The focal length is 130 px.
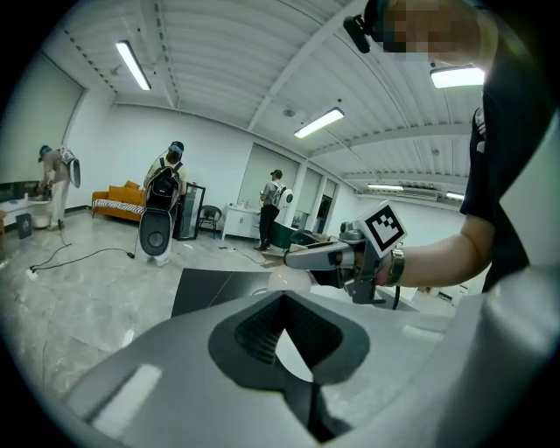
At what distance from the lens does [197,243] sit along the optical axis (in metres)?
2.181

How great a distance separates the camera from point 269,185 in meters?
2.588

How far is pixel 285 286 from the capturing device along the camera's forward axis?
0.210 meters

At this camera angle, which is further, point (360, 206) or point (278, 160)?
point (360, 206)

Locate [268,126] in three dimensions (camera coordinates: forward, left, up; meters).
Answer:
(2.680, 0.309, 2.339)

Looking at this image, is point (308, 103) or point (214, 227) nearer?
point (308, 103)

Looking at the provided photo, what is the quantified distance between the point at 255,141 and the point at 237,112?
86.7cm

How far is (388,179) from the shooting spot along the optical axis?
300.9 cm

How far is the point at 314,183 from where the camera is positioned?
4.237 m

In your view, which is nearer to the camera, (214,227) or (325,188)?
(214,227)

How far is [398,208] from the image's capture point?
3.685 m

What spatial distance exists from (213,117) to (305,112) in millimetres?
2049

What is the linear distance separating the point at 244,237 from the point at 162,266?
7.294ft

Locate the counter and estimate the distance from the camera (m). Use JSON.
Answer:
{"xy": [210, 289], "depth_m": 0.300}

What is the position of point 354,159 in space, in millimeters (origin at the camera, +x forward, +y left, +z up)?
(3092, -1990, 1784)

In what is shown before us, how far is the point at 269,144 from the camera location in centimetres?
326.6

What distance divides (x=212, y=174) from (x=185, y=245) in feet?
5.822

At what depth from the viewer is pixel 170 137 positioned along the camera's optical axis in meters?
2.143

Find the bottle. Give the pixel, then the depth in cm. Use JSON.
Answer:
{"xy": [287, 278], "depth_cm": 21.3}
